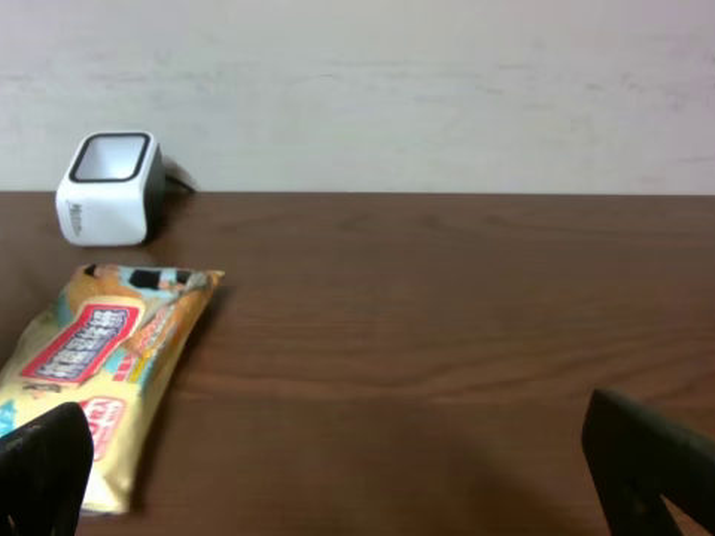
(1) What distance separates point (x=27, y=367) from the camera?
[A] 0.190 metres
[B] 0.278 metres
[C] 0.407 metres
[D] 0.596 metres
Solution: B
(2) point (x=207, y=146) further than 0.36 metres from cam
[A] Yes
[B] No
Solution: A
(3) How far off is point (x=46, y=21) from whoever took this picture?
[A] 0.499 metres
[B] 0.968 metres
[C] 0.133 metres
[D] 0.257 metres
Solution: A
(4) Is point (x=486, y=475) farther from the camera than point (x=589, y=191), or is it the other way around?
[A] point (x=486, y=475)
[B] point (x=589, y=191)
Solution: B
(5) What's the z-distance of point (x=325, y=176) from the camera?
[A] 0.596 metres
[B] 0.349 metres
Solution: A
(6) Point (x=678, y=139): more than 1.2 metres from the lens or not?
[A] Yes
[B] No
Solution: B
